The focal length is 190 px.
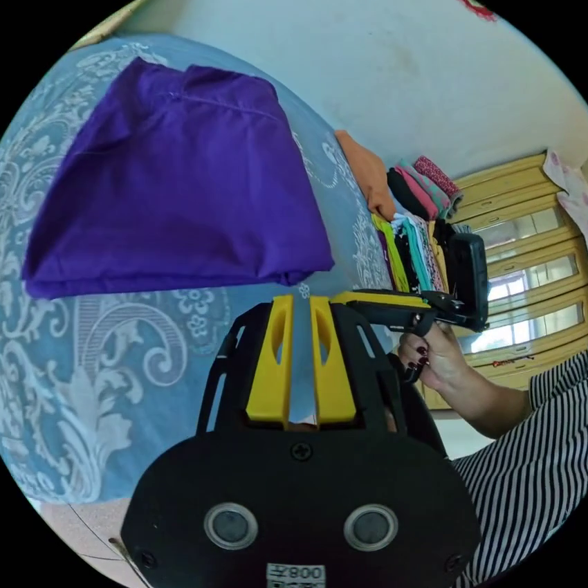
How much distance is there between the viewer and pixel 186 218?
0.201m

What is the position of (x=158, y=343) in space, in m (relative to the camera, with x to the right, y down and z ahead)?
(-0.130, 0.045, 0.156)

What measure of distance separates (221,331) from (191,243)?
104 mm

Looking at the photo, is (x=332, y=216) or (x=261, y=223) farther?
(x=332, y=216)

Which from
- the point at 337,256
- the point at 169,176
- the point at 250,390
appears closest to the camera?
the point at 250,390

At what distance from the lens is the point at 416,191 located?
1.039 metres

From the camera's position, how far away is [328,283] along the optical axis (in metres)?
0.394

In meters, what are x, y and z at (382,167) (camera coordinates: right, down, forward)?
(0.503, -0.739, 0.922)

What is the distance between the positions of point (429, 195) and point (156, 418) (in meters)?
1.542

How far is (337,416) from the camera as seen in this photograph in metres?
0.059

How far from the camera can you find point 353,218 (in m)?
0.618

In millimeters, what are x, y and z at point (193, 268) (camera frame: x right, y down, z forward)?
(-108, -28, 193)

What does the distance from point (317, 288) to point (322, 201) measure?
0.268m

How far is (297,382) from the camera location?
0.256 m

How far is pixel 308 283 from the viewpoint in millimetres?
350

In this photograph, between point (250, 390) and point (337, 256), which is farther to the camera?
point (337, 256)

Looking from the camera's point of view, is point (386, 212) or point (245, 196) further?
point (386, 212)

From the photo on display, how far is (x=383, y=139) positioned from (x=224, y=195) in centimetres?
132.4

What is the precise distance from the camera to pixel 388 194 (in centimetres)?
85.4

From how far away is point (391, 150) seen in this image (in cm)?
106.3

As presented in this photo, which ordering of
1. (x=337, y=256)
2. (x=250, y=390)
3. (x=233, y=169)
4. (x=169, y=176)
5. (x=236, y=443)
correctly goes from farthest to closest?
(x=337, y=256) > (x=233, y=169) > (x=169, y=176) > (x=250, y=390) > (x=236, y=443)

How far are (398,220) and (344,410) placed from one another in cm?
91.1

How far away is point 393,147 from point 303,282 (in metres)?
1.398
